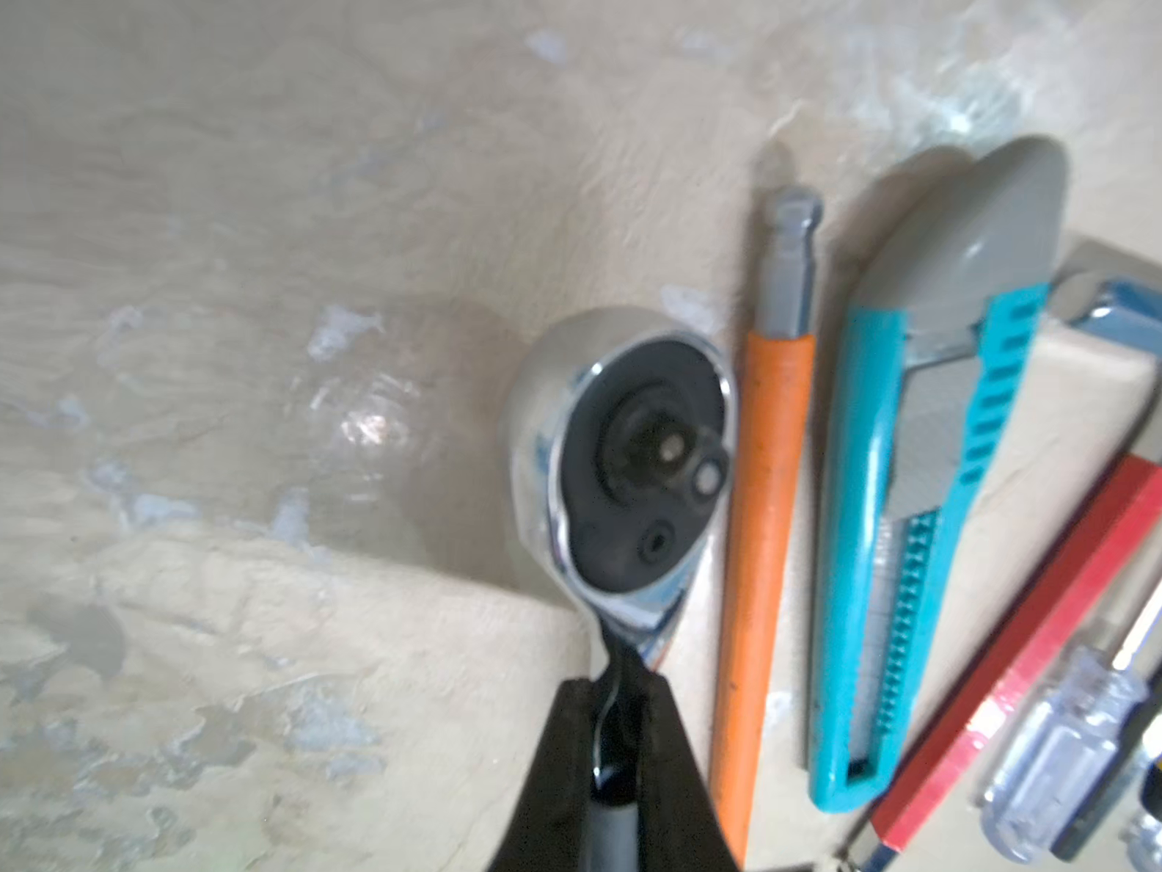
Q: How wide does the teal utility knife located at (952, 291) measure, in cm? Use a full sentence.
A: To grasp the teal utility knife located at (952, 291), the gripper must open about 3 cm.
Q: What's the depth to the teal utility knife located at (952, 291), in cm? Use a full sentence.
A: The z-distance from the camera to the teal utility knife located at (952, 291) is 8 cm.
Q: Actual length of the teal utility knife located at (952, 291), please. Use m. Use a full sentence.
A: The maximum extent of the teal utility knife located at (952, 291) is roughly 0.13 m.
